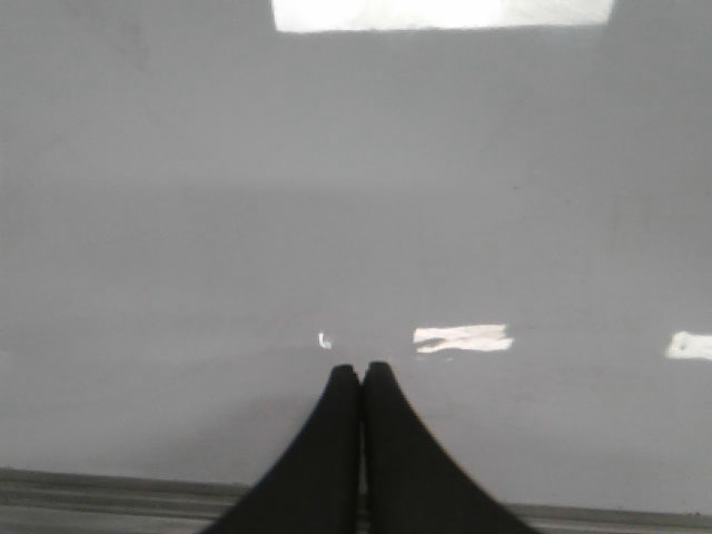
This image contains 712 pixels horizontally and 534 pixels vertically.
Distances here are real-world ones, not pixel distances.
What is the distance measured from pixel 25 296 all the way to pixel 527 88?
15.1 centimetres

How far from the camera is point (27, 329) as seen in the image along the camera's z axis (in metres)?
0.153

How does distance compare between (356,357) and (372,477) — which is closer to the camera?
(372,477)

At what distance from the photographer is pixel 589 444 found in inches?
5.78

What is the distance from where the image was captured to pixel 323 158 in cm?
15.2

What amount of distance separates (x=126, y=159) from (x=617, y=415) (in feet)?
0.499

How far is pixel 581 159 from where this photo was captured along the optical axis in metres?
0.149

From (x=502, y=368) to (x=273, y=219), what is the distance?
75 mm

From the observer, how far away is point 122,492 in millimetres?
146

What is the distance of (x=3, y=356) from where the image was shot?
0.153m

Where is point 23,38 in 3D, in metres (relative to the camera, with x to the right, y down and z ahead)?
(-0.097, -0.062, 0.157)

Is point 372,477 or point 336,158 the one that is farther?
point 336,158

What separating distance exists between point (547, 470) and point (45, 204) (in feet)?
0.514

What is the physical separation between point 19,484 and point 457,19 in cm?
17.3

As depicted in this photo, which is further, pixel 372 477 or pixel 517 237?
pixel 517 237

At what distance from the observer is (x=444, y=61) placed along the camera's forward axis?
152mm

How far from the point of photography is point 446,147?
0.495 feet

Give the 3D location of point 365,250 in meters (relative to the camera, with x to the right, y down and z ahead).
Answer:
(0.001, -0.001, 0.151)

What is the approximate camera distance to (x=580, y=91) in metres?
0.150

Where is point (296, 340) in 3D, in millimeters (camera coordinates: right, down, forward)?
(-18, 24, 151)

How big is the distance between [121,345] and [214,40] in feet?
0.293
